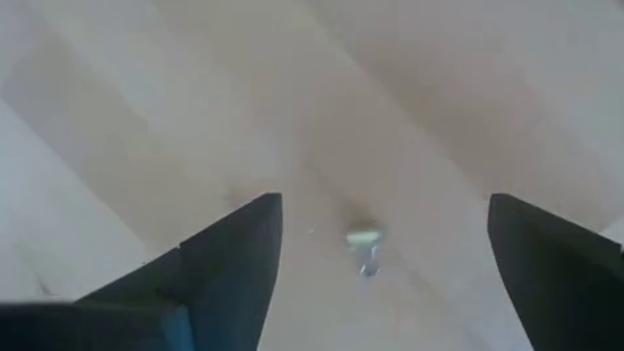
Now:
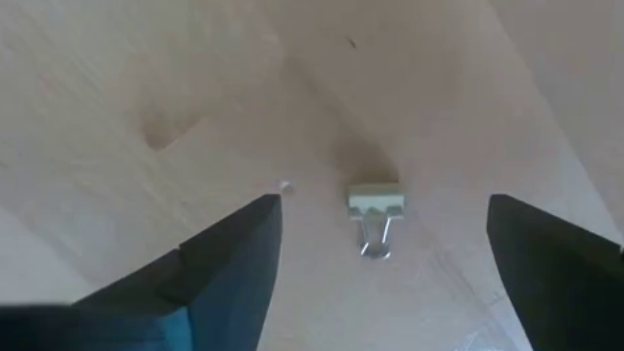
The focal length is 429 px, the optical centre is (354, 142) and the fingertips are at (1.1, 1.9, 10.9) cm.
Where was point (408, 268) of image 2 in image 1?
[392, 285]
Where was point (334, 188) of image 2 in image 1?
[338, 232]
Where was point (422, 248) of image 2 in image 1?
[402, 270]
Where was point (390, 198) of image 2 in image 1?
[374, 233]
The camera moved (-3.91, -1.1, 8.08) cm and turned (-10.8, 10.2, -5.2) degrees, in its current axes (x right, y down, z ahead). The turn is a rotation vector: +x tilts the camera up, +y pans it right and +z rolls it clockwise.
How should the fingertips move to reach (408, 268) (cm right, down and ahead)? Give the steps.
Match in image 1: (392, 285)
Lens distortion: small
Without the rotation = (392, 285) rotated by (10.8, -10.2, 5.2) degrees = (306, 199)
Disparity in x = 306 − 408 = -102 px
Pixels from centre = 306 − 354 = -48 px
Depth = (focal length × move right − pixels from centre × move ahead) / disparity = (429 × (-3.91) − (-48) × 8.08) / (-102) = (-1677.39 − (-387.84)) / (-102) = -1289.55 / (-102) = 12.6 cm
Right of the camera = (x − centre x) × depth / focal length = (408 − 354) × 12.6 / 429 = 1.6 cm
Down from the camera = (y − centre y) × depth / focal length = (268 − 142) × 12.6 / 429 = 3.7 cm
From the fingertips = (right, down, depth) − fingertips = (1.6, 3.7, 12.6) − (1.1, 1.9, 10.9) = (0.5, 1.8, 1.7) cm
Is that point where the fingertips would close? no
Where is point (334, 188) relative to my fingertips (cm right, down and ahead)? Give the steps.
Match in image 1: (338, 232)
Lens distortion: small
Without the rotation = (338, 232) rotated by (10.8, -10.2, 5.2) degrees = (257, 146)
Disparity in x = 257 − 334 = -77 px
Pixels from centre = 257 − 354 = -97 px
Depth = (focal length × move right − pixels from centre × move ahead) / disparity = (429 × (-3.91) − (-97) × 8.08) / (-77) = (-1677.39 − (-783.76)) / (-77) = -893.63 / (-77) = 11.6 cm
Right of the camera = (x − centre x) × depth / focal length = (334 − 354) × 11.6 / 429 = -0.5 cm
Down from the camera = (y − centre y) × depth / focal length = (188 − 142) × 11.6 / 429 = 1.2 cm
From the fingertips = (right, down, depth) − fingertips = (-0.5, 1.2, 11.6) − (1.1, 1.9, 10.9) = (-1.6, -0.7, 0.7) cm
Is that point where the fingertips would close? maybe
